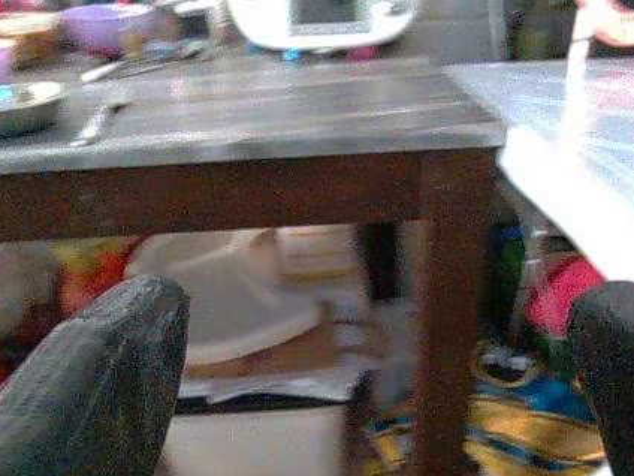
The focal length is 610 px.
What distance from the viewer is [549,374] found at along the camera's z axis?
872 millimetres

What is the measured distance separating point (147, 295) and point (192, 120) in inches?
19.72

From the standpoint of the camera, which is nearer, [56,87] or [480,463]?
[56,87]

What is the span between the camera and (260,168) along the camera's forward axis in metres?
0.531

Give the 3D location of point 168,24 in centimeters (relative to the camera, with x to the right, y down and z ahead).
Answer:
(-25.0, -35.6, 102.6)

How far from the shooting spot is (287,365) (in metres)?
0.926

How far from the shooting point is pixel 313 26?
2.738 feet

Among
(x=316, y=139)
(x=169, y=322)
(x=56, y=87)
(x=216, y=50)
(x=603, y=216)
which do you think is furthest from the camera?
(x=216, y=50)

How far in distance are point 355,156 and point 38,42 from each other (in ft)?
1.951

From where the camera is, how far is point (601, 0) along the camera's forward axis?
737 mm

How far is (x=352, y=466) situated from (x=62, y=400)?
1.075 meters

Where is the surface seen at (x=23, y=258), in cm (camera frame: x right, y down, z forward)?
(-55.3, 3.9, 113.9)

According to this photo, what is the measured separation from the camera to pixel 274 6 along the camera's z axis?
84.6cm

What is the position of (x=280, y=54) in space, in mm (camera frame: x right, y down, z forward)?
(-54, -266, 890)

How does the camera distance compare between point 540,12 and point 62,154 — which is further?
point 540,12

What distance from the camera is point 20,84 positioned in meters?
0.633

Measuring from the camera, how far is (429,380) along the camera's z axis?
0.646m

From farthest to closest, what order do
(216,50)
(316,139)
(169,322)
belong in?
1. (216,50)
2. (316,139)
3. (169,322)

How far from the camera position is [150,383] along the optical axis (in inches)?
3.23

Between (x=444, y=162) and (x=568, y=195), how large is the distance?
5.58 inches

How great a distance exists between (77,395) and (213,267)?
1.101 m

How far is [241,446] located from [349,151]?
607mm
